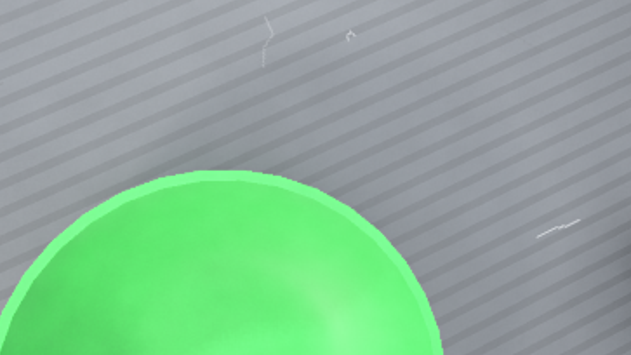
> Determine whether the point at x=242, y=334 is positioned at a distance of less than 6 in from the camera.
No.
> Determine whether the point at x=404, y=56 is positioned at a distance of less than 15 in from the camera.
Yes.
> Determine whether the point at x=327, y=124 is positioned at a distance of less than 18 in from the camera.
Yes.
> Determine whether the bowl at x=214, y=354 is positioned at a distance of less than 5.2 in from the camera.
No.
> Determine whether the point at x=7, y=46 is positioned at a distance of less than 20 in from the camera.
Yes.
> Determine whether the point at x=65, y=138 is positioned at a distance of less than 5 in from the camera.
No.
